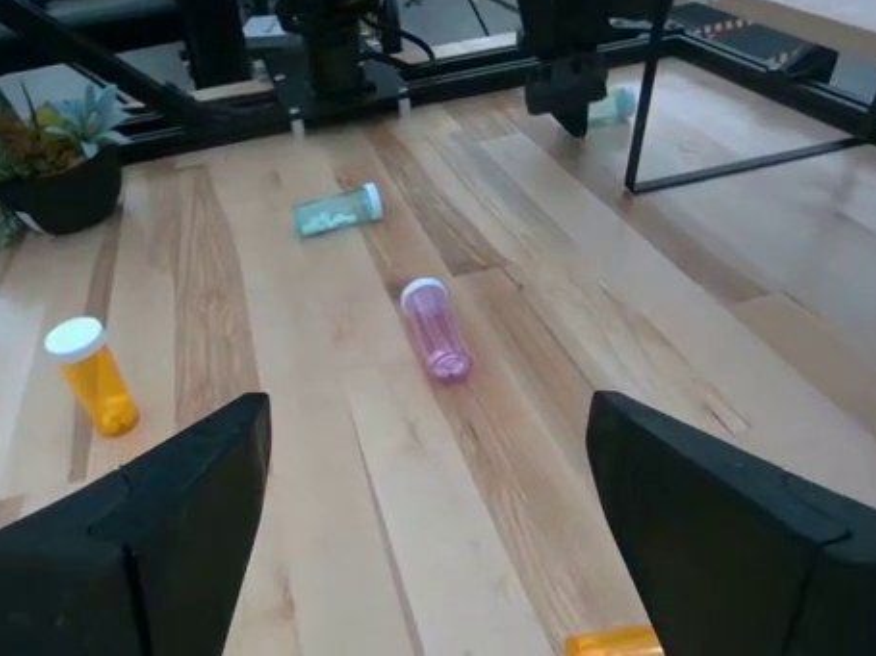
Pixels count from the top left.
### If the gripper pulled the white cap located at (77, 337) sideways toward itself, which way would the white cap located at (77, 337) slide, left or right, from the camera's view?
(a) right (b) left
(a) right

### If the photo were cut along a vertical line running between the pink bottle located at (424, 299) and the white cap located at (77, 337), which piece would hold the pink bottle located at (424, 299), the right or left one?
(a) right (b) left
(a) right

